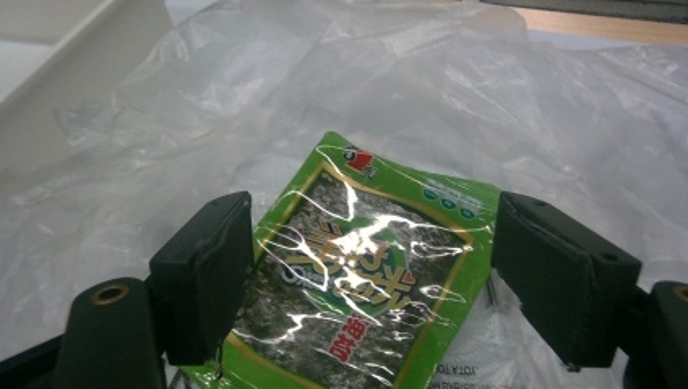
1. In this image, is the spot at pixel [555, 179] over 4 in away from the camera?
yep
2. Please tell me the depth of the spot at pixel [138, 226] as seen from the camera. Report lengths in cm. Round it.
approximately 21 cm
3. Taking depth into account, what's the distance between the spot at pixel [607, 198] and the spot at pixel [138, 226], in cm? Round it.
approximately 26 cm
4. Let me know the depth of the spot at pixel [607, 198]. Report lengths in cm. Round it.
approximately 18 cm
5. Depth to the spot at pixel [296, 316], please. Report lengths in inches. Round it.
approximately 6 in
